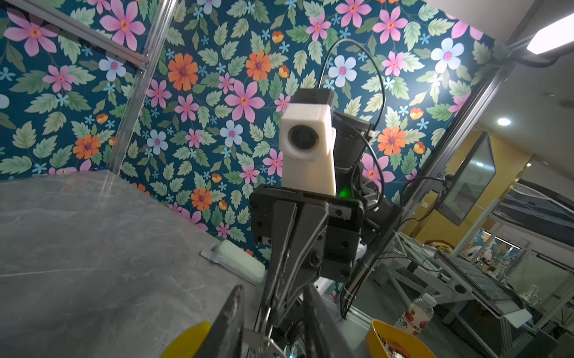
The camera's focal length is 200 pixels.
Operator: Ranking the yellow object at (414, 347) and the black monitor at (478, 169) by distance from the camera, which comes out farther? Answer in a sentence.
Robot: Depth comparison of the yellow object at (414, 347) and the black monitor at (478, 169): the farther is the yellow object.
